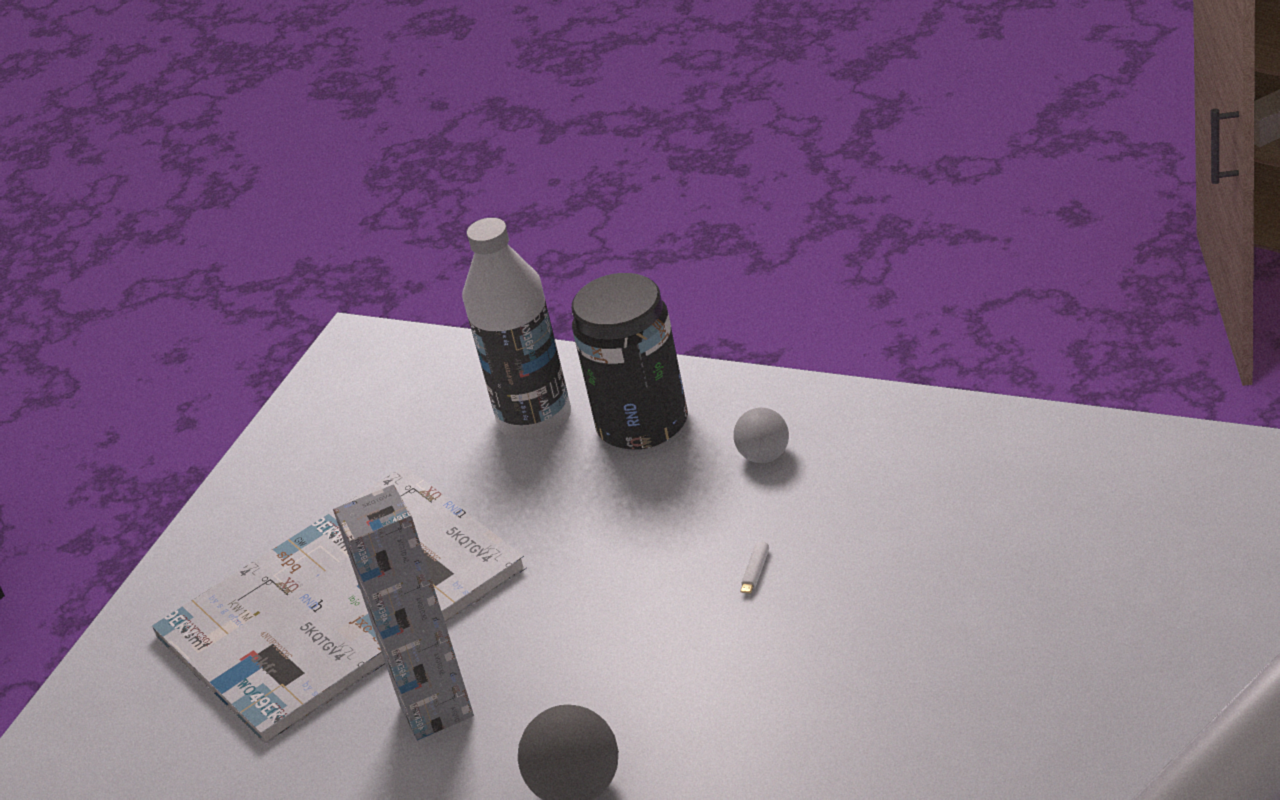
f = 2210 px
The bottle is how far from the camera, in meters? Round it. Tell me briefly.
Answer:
About 1.7m from the camera.
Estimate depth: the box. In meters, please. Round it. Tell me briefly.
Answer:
Approximately 1.5m.
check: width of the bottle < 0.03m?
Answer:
no
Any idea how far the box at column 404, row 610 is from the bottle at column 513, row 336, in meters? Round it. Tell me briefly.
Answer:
Roughly 0.3m.
